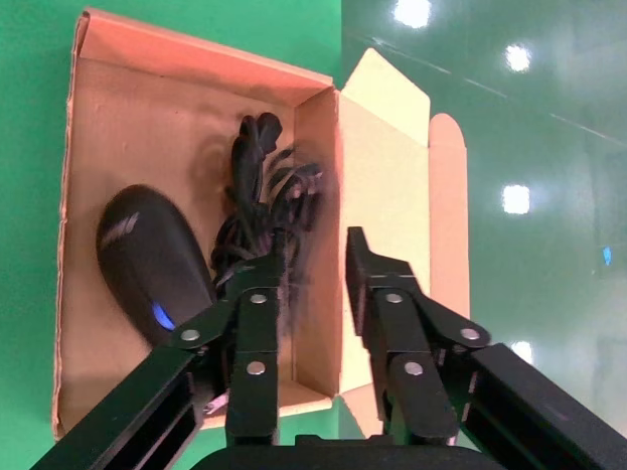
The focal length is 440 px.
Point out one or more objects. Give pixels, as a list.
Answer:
- cord (262, 205)

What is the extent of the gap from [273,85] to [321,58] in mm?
97

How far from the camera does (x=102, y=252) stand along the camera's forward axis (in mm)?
246

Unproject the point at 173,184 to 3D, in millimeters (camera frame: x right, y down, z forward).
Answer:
(-98, -35, 301)

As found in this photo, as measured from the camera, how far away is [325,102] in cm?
32.0

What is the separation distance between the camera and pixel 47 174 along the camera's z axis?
0.260 m

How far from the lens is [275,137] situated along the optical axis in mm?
326

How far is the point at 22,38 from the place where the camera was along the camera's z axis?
0.259m

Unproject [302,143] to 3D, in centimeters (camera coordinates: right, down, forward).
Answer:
(-0.9, -7.0, 33.6)

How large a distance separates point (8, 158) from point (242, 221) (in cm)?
14.5

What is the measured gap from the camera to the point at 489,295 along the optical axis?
508 millimetres

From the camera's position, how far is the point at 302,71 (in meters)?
0.301

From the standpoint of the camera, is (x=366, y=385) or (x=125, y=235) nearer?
(x=125, y=235)

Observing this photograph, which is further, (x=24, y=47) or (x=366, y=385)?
(x=366, y=385)

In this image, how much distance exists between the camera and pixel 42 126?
261 mm

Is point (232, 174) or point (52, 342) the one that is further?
point (232, 174)

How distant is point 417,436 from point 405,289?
0.154 ft

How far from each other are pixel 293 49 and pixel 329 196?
148 millimetres
